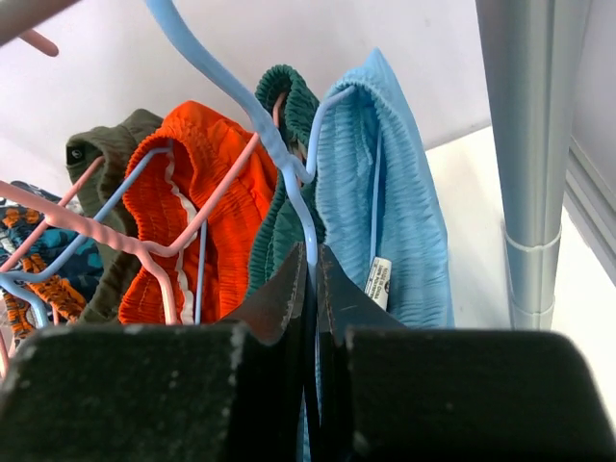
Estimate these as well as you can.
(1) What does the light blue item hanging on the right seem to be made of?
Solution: It seems to be made of a soft, ribbed or crinkled fabric.
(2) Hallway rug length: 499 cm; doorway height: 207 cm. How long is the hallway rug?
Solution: The hallway rug is 499 cm long.
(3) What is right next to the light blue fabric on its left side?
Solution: A dark green fabric
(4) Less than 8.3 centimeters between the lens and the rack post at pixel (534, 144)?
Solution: no
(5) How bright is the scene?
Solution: Brightly lit
